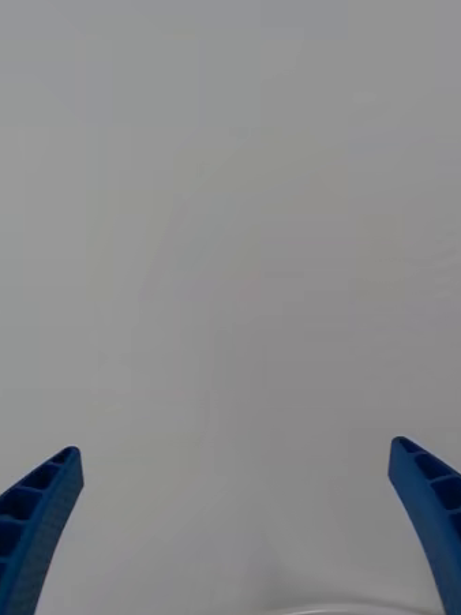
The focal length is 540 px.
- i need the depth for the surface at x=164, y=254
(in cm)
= 23.0
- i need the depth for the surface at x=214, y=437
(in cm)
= 22.7
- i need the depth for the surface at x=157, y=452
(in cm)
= 24.1
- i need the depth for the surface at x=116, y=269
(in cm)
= 24.0
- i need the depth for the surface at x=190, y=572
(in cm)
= 25.1
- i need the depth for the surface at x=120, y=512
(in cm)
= 25.8
